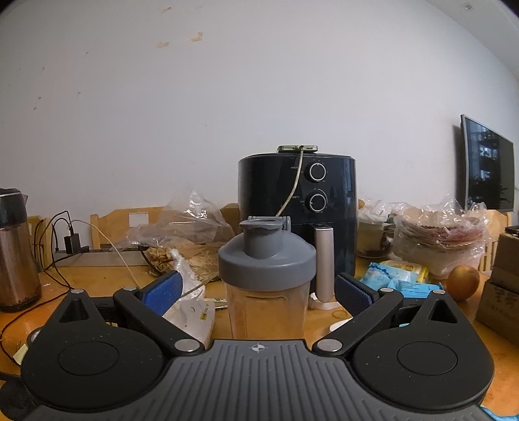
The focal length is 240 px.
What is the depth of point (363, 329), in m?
0.07
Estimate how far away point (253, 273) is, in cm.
18.8
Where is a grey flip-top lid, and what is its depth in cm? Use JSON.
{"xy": [267, 257], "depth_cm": 19.3}
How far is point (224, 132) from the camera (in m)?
0.82
